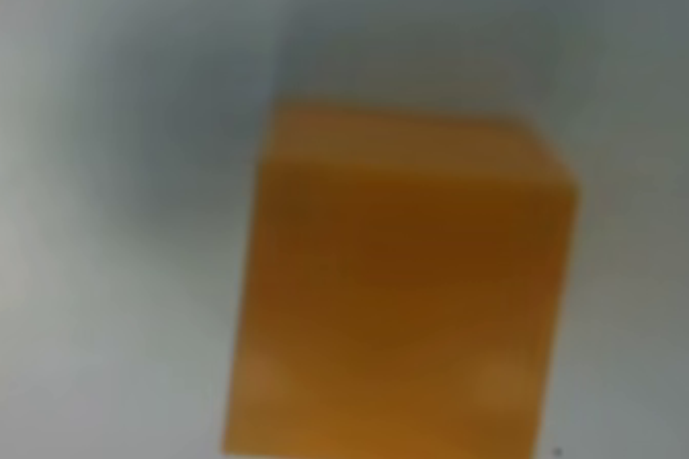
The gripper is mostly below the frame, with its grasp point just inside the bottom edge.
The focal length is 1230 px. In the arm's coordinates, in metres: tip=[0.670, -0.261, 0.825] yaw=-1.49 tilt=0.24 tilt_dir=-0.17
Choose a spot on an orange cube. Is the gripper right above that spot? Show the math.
Orange cube: at (404, 291)
Going straight down, the gripper lands at: (380, 339)
Offset right in the picture: about 0.004 m
Offset up in the picture: about 0.007 m
Picture right, in the arm's axes = (cos(yaw), sin(yaw)) = (cos(-1.49), sin(-1.49)) = (0.081, -0.997)
Picture up, in the arm's axes = (-sin(yaw), cos(yaw)) = (0.997, 0.081)
Move = offset right * picture right + offset up * picture up = 0.004 * (0.081, -0.997) + 0.007 * (0.997, 0.081) = (0.007, -0.003) m
Target = tip + move = (0.670, -0.261) + (0.007, -0.003) = (0.677, -0.264) m
Distance to move = sqrt(0.007^2 + (-0.003)^2) = 0.008 m
Lined up (within 0.02 m)? 0.008 < 0.02, so yes
